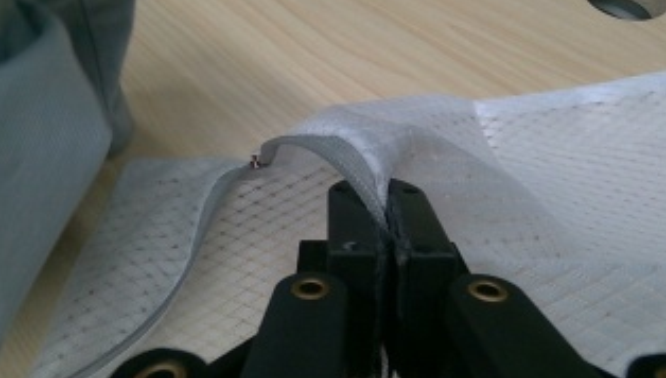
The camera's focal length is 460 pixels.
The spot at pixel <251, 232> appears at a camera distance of 19.6 centimetres.
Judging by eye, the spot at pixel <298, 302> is 6.8 centimetres from the camera.
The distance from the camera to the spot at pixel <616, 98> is 22.8 centimetres.
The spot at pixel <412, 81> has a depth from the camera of 24.7 centimetres.
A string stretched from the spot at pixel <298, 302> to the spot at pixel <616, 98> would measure 22.4 centimetres.
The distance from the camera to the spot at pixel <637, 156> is 21.4 centimetres.
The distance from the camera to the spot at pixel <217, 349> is 17.5 centimetres.
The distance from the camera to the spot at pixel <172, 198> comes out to 20.9 centimetres.
